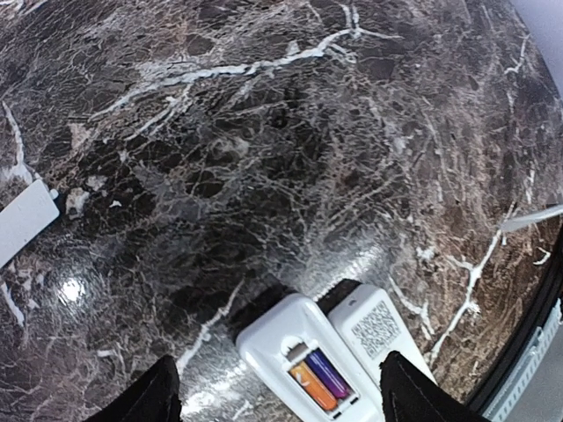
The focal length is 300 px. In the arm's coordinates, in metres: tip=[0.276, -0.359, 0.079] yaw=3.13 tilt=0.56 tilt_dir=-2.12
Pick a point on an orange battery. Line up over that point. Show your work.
Orange battery: at (302, 373)
Spot straight below the gripper: (247, 327)
Offset right in the picture ≈ 0.027 m
Offset up in the picture ≈ -0.029 m
Picture right, in the arm's axes = (cos(yaw), sin(yaw)) = (cos(3.13), sin(3.13)) = (-1.000, 0.012)
Picture up, in the arm's axes = (-sin(yaw), cos(yaw)) = (-0.012, -1.000)
Move = offset right · picture right + offset up · picture up = 0.027 · (-1.000, 0.012) + (-0.029) · (-0.012, -1.000) = (-0.027, 0.029) m
Goal = tip + move = (0.276, -0.359) + (-0.027, 0.029) = (0.249, -0.330) m
Distance to move = √((-0.027)² + 0.029²) = 0.040 m
Already lined up (within 0.02 m)? 0.040 ≥ 0.02, so no
